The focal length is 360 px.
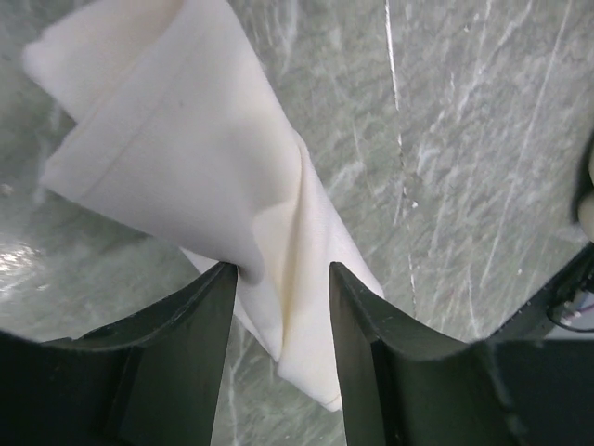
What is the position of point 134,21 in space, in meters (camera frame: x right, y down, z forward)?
(-0.059, -0.074, 0.131)

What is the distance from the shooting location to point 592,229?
43.5cm

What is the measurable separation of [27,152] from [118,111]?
0.04 meters

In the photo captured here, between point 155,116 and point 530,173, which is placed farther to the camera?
point 530,173

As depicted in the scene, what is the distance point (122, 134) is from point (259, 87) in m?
0.06

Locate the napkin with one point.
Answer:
(187, 158)

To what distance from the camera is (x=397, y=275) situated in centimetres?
29.2

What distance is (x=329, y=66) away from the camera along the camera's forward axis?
7.50 inches

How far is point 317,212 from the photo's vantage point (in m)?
0.19

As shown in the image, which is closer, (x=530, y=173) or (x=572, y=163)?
(x=530, y=173)

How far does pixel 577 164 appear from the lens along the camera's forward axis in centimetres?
41.1

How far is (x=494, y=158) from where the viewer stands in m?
0.31

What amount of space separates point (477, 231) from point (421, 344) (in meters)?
0.31

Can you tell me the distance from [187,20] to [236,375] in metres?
0.20

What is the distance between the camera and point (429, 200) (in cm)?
28.0

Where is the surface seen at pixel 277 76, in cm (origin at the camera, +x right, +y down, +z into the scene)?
(-0.9, -7.3, 17.7)

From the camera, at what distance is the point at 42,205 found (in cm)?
14.2

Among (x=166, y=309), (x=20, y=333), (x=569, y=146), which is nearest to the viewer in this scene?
(x=166, y=309)
